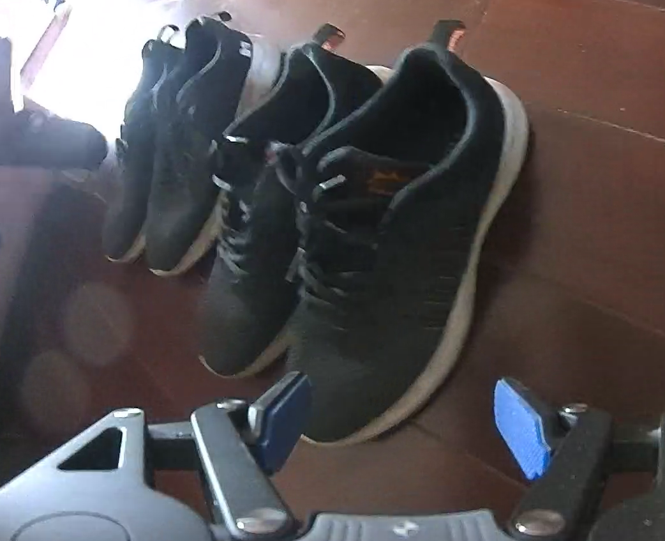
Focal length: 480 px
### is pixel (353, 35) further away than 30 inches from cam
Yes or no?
no

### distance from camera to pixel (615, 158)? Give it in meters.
Roughly 0.246 meters from the viewpoint.

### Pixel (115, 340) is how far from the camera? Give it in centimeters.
About 49.4 centimeters from the camera.

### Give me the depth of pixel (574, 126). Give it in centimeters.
Roughly 26.5 centimeters from the viewpoint.

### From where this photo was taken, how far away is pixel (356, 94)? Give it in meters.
0.279 meters or so.

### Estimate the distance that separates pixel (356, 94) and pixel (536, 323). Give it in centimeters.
Roughly 17.6 centimeters.

